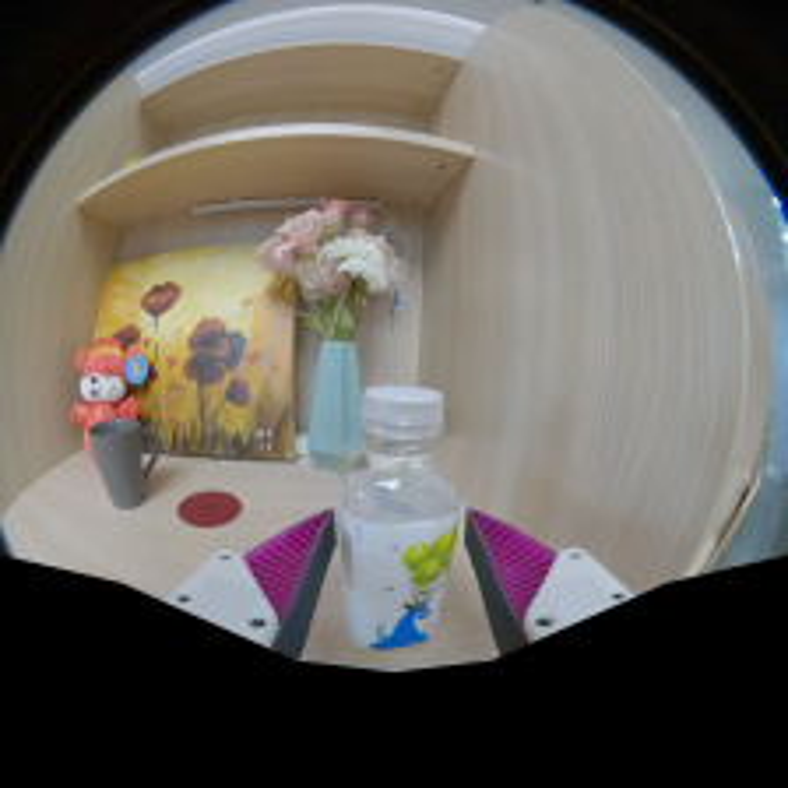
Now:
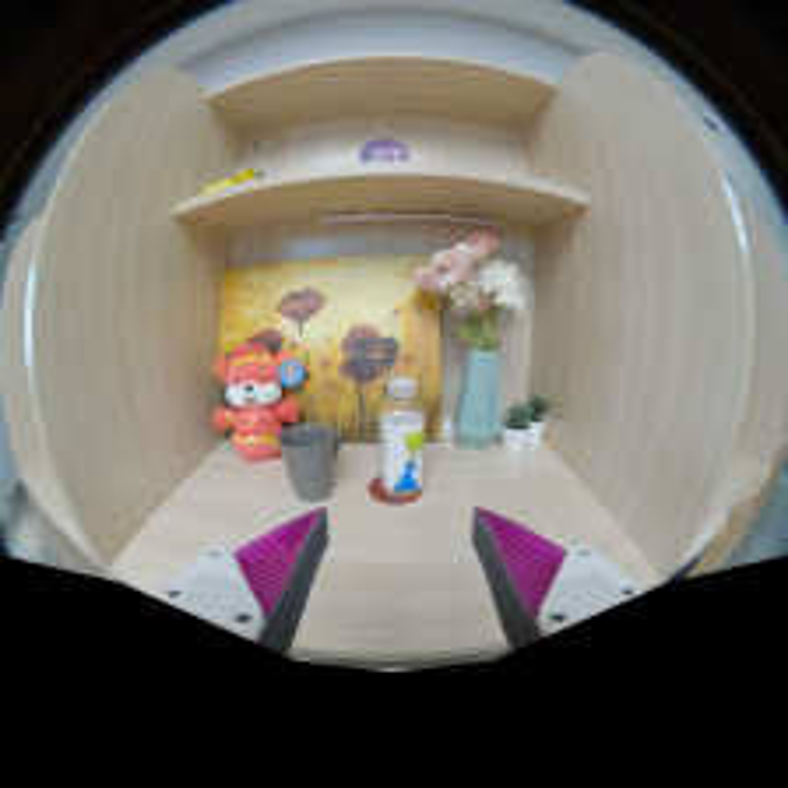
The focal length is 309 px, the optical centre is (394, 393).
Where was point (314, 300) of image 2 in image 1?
[172, 293]
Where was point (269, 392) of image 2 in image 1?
[111, 386]
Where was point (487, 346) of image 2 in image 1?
[340, 335]
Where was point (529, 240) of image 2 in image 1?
[419, 228]
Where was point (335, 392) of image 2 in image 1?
[178, 394]
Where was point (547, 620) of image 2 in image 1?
on the gripper
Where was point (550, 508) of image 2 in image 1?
hidden
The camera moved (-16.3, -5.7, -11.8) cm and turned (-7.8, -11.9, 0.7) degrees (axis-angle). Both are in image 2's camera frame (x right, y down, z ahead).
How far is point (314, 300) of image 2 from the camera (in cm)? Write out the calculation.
Match in image 1: (172, 293)
Lens distortion: too large to triangulate
Estimated depth ~ 62.0 cm
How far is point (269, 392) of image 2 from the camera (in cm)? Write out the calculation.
Match in image 1: (111, 386)
Lens distortion: too large to triangulate
Estimated depth ~ 54.8 cm
